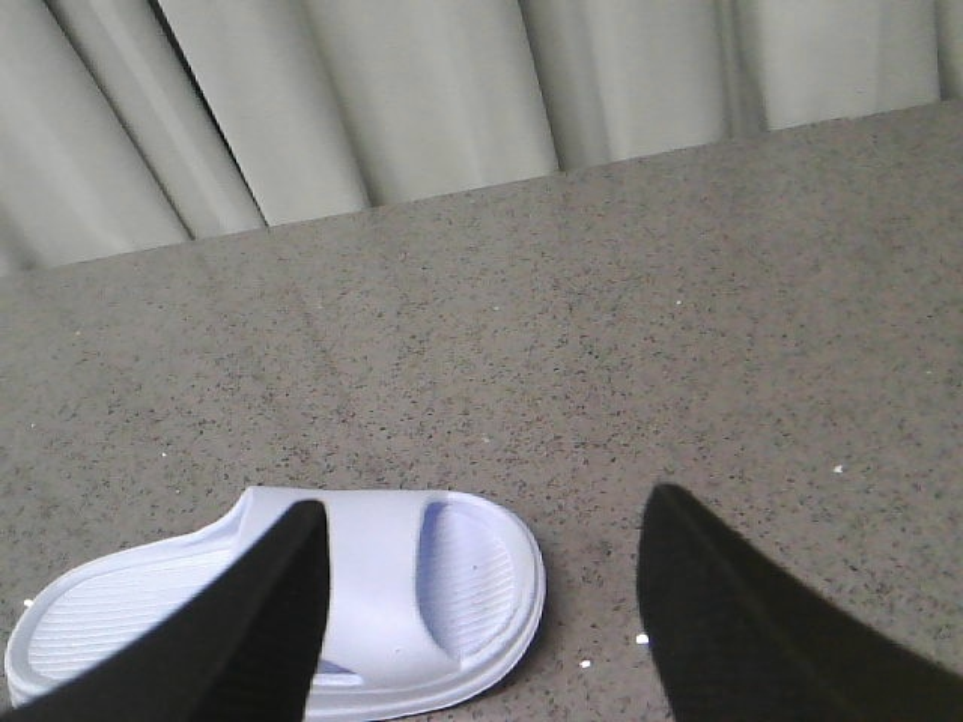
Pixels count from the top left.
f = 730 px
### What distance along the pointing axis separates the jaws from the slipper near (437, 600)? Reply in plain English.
149 millimetres.

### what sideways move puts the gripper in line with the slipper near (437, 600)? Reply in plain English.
Roughly 19 millimetres to the left for the slipper near (437, 600).

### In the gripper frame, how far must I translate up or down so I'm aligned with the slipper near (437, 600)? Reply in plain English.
In the end effector's frame, the vertical correction needed to align with the slipper near (437, 600) is 134 millimetres down.

